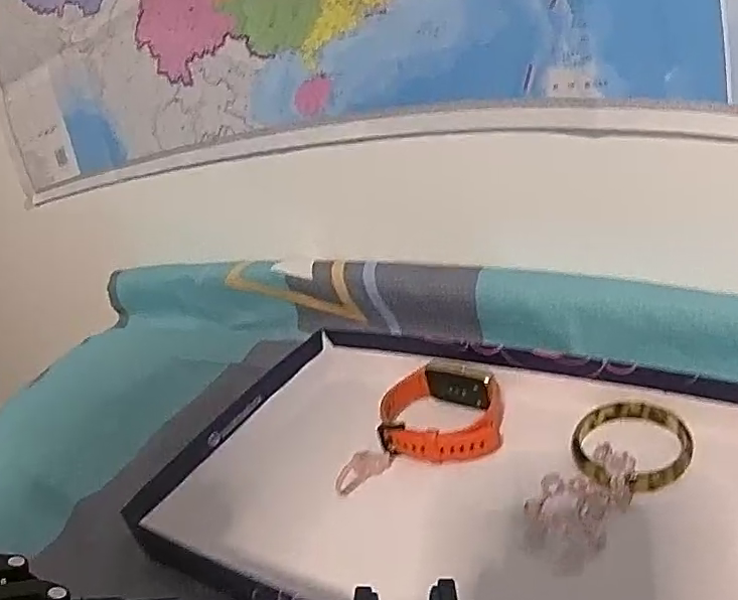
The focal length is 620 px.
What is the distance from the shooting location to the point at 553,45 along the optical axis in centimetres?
33.1

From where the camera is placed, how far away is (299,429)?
362 millimetres

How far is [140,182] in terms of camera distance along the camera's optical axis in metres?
0.594

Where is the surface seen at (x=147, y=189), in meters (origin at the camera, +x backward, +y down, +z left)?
(-0.593, -0.120, 0.221)

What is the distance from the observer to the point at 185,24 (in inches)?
18.55

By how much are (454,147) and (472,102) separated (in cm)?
3.5

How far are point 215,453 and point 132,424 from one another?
123mm

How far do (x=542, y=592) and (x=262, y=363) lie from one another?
28.1 cm

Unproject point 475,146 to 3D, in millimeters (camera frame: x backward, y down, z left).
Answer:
(-389, -101, -67)

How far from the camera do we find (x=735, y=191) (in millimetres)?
304

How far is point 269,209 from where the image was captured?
0.514 m

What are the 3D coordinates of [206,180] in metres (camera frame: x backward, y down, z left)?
(-0.539, -0.112, 0.144)

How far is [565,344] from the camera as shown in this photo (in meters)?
0.380

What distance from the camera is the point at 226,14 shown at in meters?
0.445

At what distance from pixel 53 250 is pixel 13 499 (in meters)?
0.482

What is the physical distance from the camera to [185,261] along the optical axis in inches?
23.92

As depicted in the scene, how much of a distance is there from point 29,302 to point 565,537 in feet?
2.981

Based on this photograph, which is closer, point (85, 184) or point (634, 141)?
point (634, 141)

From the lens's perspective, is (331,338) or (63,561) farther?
(331,338)

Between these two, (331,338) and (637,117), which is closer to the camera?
(637,117)

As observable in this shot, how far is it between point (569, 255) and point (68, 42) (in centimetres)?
53.7

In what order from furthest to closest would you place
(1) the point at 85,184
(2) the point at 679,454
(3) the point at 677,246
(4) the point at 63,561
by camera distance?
(1) the point at 85,184
(3) the point at 677,246
(4) the point at 63,561
(2) the point at 679,454

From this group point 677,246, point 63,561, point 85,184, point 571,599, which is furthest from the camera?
point 85,184
